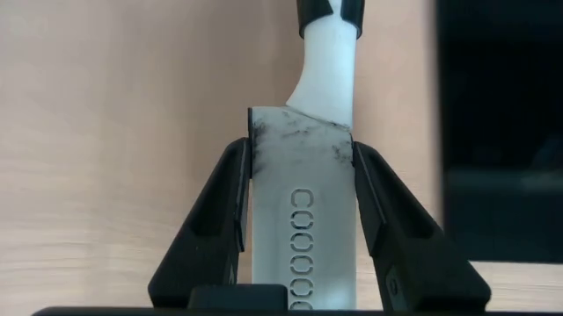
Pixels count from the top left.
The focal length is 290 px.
How far are the surface at 348,88 and the surface at 274,93 from each other (inches)? Answer in JSON. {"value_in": 3.6}
Find the distance between the surface at 274,93 and the camera. Report lengths in inches. Answer in JSON. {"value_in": 8.5}
The surface at 348,88 — depth (inches)? Answer in JSON. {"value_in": 5.2}
Estimate the camera's range to the surface at 493,109. Report lengths in inches. Answer in JSON. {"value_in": 8.6}
The surface at 326,149 to the surface at 98,24, how far (inches)? Answer in JSON. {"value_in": 8.3}
I need to know: is the surface at 423,147 nearer the camera than the surface at 326,149 is? Answer in JSON. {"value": false}
Which of the two, the surface at 282,166 or the surface at 98,24, is further from the camera? Answer in JSON. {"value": "surface at 98,24"}
